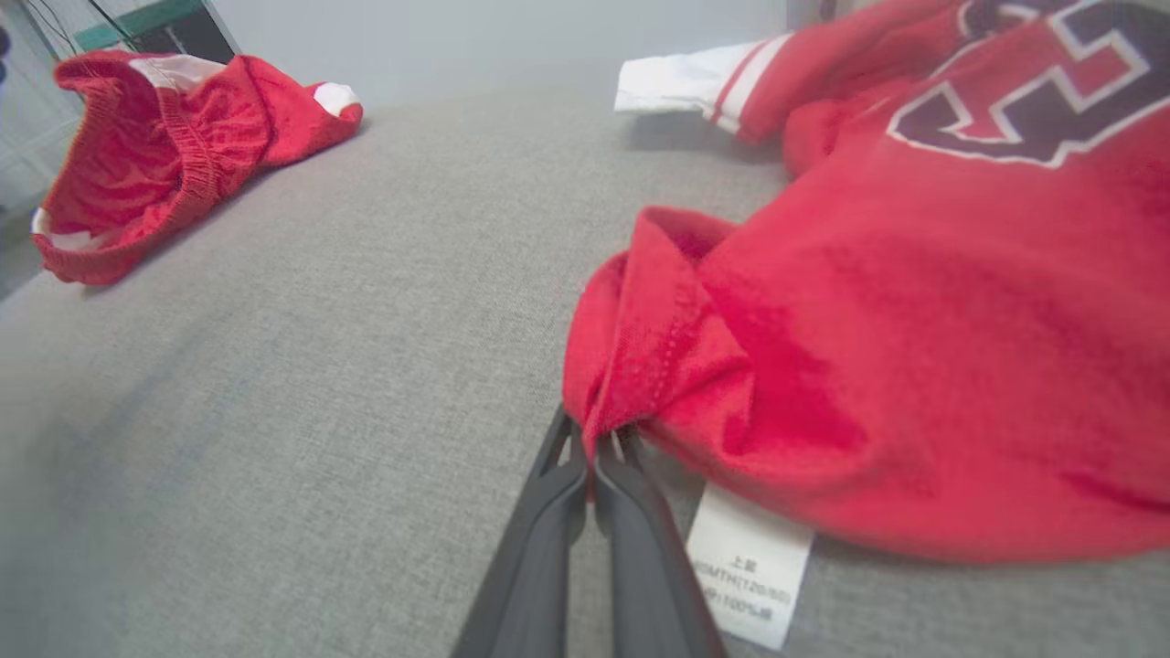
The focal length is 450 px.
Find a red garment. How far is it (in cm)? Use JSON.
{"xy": [193, 120], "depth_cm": 30.0}
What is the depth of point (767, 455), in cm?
9.6
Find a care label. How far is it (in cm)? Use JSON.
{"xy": [749, 546], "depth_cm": 10.8}
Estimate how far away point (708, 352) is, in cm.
9.9
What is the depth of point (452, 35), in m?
0.64
